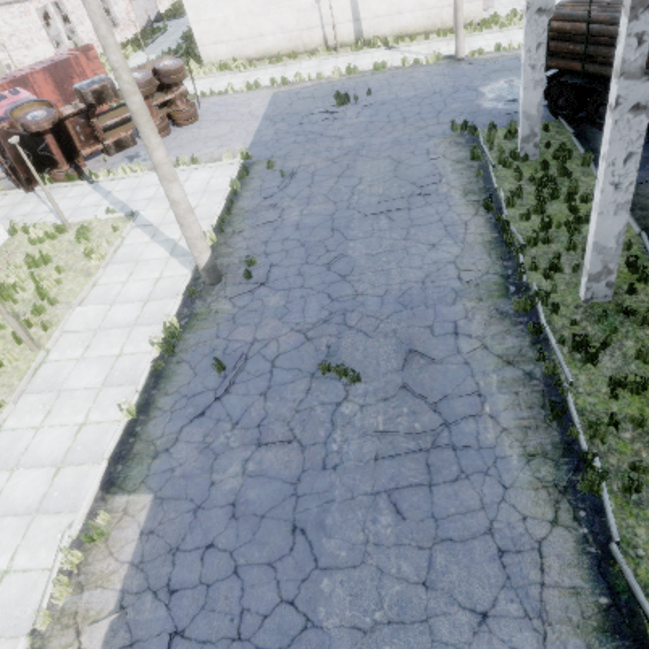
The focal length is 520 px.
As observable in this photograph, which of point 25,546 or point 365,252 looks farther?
point 365,252

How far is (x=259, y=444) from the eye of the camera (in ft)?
33.5

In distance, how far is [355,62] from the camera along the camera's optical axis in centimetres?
2684

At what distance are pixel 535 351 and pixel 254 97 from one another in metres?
20.8

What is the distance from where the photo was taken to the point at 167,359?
12.6m

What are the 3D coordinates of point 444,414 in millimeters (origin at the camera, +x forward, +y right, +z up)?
(9766, 2323, -1682)

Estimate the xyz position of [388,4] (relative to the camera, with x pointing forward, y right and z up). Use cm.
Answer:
(2748, 360, 1779)

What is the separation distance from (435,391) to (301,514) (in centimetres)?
339

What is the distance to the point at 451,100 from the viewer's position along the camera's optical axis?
20683mm

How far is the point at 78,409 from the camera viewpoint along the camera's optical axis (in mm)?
12050

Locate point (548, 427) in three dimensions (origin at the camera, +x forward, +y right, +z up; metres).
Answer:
(8.99, 4.00, -1.81)

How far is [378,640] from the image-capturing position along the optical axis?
742 cm

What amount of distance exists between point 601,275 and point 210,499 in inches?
353

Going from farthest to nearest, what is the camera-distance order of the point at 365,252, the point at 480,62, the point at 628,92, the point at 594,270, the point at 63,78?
the point at 63,78
the point at 480,62
the point at 365,252
the point at 594,270
the point at 628,92

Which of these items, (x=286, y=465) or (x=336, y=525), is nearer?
(x=336, y=525)

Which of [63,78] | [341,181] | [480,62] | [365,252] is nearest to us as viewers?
[365,252]

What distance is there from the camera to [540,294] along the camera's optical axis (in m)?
11.2

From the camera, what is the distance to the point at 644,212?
42.3ft

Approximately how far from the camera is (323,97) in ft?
77.6

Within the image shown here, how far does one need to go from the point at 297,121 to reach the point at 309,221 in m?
8.39

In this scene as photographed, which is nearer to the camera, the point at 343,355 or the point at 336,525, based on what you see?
the point at 336,525

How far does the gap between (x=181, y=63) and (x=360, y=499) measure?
68.8ft

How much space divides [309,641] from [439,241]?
977 cm
